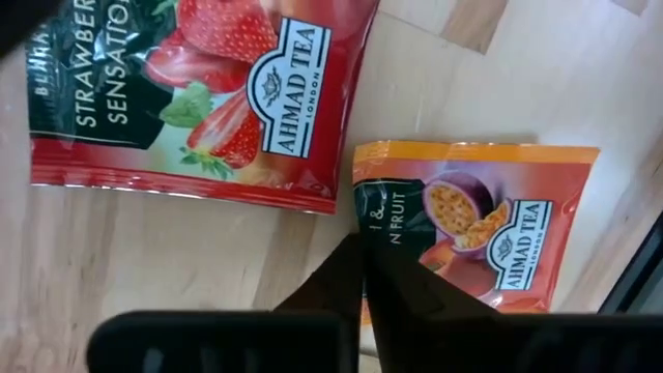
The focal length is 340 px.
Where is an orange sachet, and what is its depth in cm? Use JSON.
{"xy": [477, 222], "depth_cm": 8.0}
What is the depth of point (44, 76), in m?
0.057
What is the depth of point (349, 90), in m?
0.067
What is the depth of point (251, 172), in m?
0.069
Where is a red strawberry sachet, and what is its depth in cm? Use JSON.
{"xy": [208, 94], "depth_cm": 6.3}
